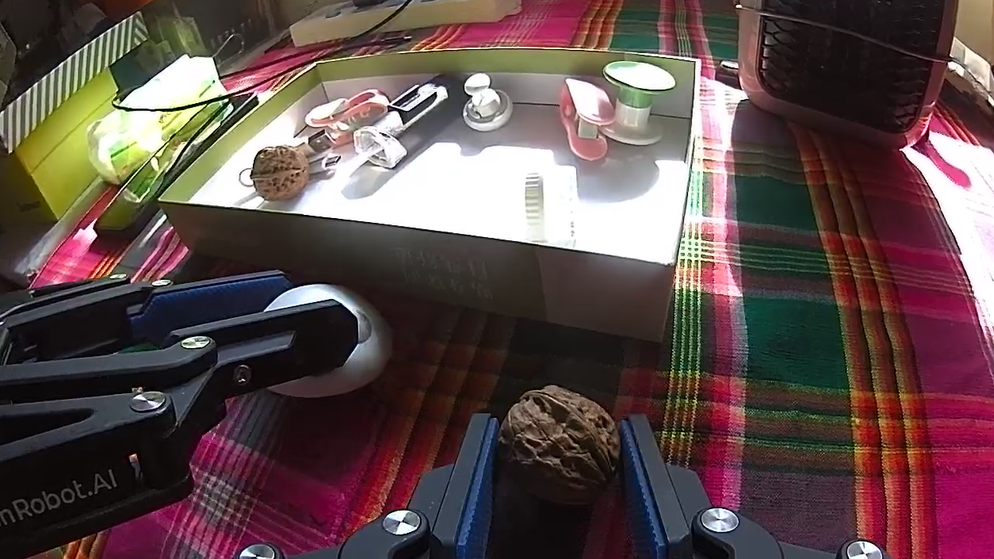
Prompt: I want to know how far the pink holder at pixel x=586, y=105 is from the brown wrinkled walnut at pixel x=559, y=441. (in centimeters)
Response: 15.7

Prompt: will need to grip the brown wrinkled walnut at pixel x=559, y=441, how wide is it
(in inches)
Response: 1.1

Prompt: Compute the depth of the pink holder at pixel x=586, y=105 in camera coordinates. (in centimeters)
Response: 20.6

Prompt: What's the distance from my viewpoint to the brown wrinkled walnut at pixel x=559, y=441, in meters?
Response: 0.105

